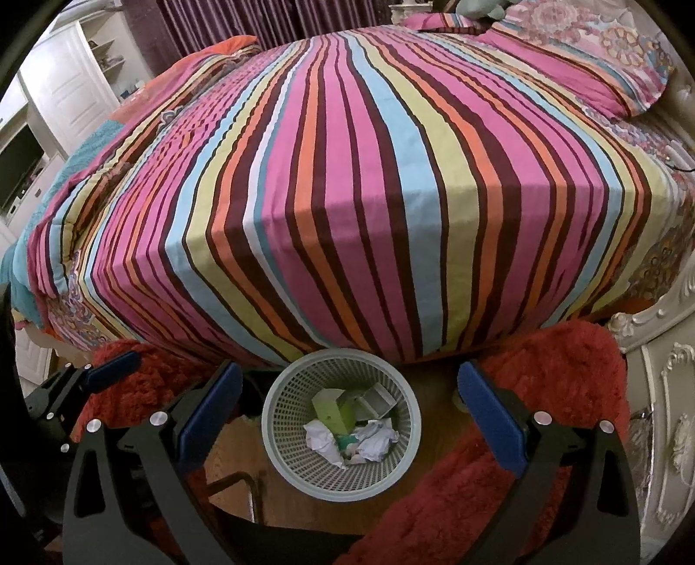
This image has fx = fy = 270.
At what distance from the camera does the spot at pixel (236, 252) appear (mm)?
About 249 mm.
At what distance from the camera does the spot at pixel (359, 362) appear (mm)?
About 422 mm.
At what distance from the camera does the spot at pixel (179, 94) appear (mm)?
About 571 mm.
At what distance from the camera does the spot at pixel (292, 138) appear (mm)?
About 278 mm.
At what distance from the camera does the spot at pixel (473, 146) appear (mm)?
About 218 mm.
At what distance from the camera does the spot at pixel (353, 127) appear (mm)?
About 263 mm.
